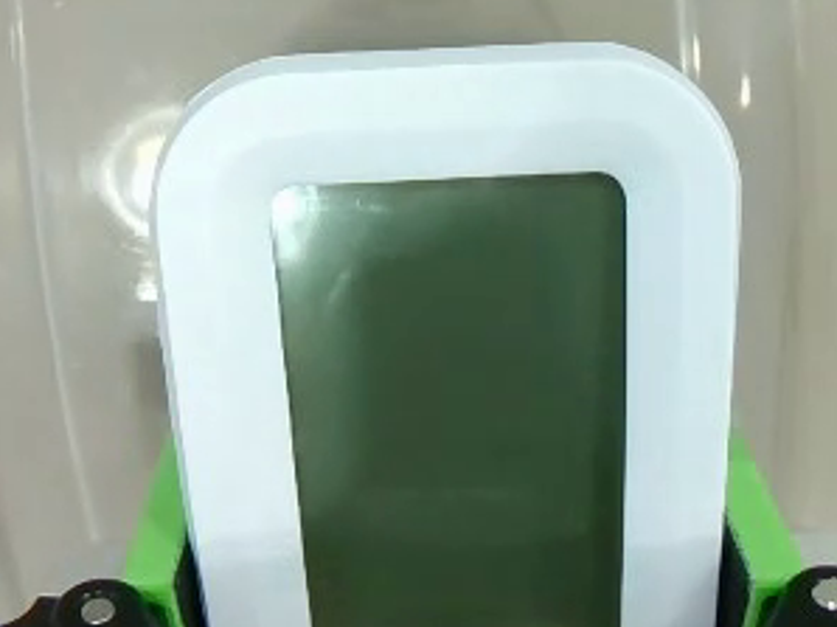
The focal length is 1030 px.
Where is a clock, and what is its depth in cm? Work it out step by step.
Location: (447, 403)
Edges: (176, 426), (730, 414)
Size in pixels = √((730 - 176)² + (426 - 414)²) = 554 px
Physical size ≈ 6.1 cm
Depth = focal length × physical size / size in pixels = 1030 × 6.1 / 554 = 11.3 cm
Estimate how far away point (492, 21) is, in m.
0.17
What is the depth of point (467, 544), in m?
0.11
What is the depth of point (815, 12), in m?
0.17
